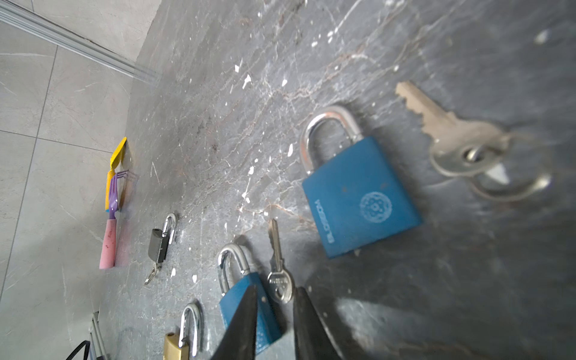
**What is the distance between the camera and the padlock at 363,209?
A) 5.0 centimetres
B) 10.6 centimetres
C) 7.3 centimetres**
C) 7.3 centimetres

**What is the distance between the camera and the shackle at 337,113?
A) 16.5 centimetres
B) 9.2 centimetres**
B) 9.2 centimetres

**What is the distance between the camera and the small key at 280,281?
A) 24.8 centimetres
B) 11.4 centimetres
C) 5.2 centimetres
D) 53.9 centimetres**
B) 11.4 centimetres

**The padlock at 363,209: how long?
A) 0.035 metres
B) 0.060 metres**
B) 0.060 metres

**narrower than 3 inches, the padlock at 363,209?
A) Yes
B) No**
A) Yes

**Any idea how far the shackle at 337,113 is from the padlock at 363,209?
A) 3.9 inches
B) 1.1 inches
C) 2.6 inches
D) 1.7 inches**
D) 1.7 inches

